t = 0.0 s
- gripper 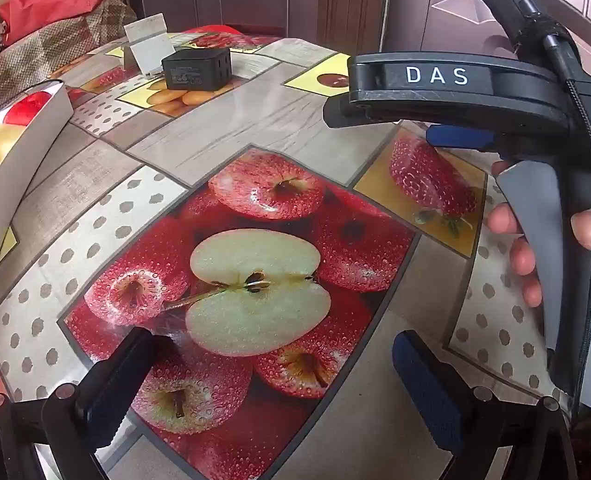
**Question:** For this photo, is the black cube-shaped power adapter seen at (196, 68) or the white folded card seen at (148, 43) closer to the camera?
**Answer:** The black cube-shaped power adapter.

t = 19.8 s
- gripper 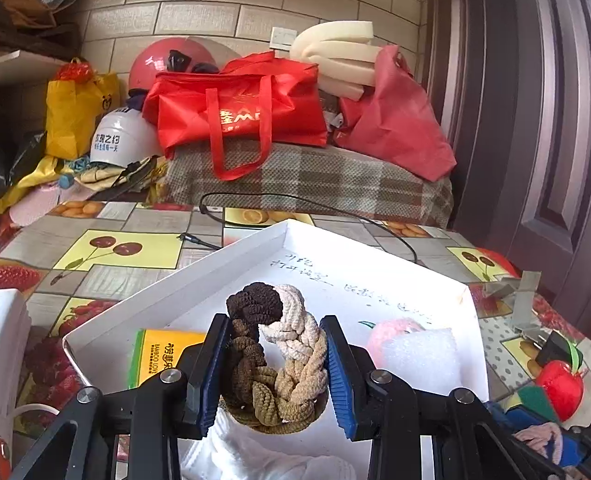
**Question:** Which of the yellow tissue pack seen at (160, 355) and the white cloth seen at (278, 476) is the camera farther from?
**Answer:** The yellow tissue pack.

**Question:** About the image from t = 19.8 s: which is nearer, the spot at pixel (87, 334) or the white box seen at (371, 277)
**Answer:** The spot at pixel (87, 334).

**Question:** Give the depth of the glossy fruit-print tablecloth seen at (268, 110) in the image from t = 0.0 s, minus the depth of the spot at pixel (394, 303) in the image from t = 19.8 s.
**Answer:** -8.2 cm.

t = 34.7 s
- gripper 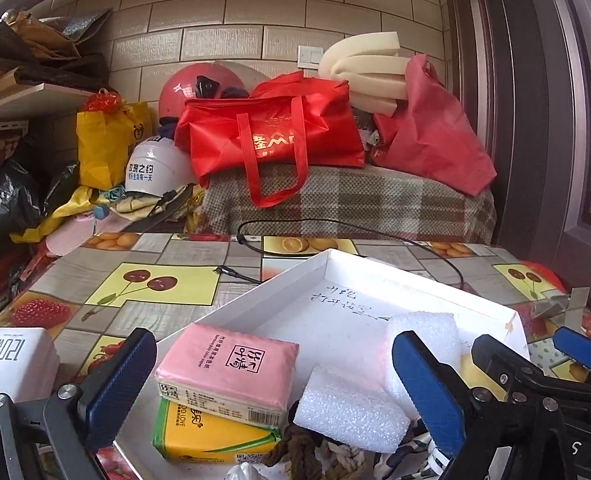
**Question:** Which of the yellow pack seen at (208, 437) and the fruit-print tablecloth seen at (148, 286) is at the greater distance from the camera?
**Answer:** The fruit-print tablecloth.

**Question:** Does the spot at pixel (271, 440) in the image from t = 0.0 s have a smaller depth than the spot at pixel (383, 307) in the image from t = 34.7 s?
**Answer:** Yes.

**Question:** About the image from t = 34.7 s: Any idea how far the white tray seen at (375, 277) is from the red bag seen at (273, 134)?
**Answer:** 36.6 cm.

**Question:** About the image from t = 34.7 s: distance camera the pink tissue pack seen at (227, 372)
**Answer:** 13.0 cm.

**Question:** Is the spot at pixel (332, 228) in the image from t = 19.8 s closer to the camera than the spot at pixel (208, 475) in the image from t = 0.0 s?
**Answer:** No.

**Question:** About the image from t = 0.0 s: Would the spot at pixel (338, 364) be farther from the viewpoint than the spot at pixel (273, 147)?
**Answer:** No.

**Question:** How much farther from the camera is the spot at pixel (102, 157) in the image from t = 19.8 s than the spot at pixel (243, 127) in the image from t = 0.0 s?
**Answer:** 37.5 cm.

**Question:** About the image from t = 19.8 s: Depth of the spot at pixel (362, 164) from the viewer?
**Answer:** 63.5 cm.

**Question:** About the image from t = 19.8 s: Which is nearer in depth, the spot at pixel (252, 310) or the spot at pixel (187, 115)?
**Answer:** The spot at pixel (252, 310).

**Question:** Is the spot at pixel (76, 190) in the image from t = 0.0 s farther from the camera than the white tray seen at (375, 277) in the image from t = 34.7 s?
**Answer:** No.

